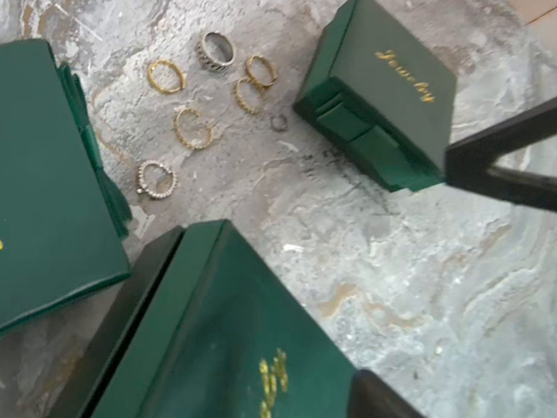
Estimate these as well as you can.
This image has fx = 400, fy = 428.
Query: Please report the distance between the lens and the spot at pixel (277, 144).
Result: 9.0 in.
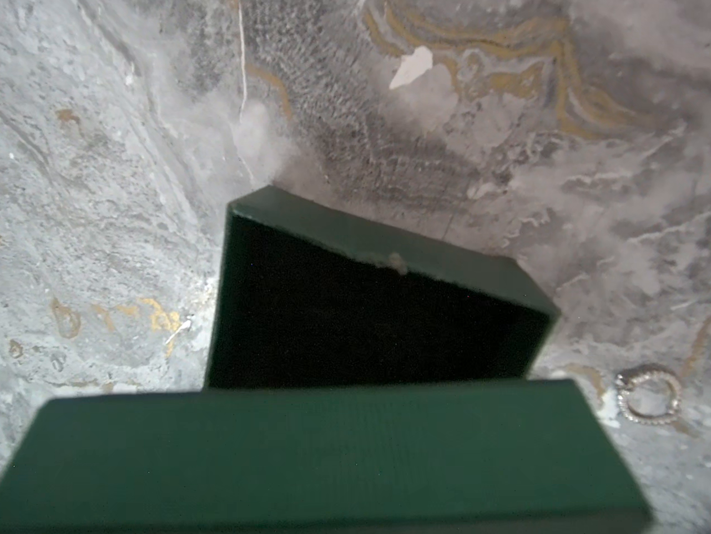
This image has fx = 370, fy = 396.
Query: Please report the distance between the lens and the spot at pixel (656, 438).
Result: 5.3 in.
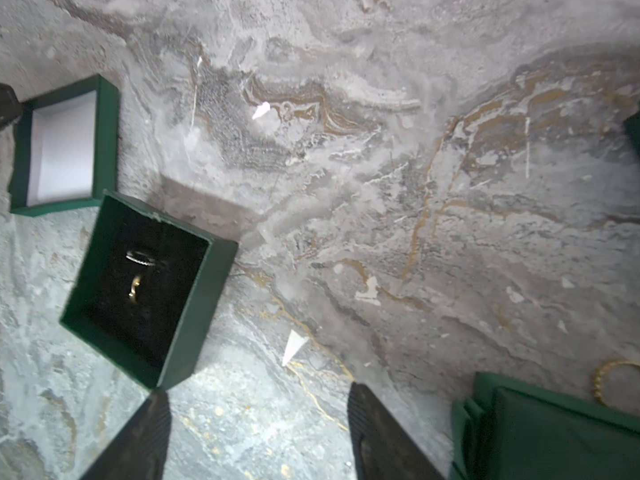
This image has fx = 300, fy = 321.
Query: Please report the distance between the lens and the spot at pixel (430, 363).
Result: 6.1 in.
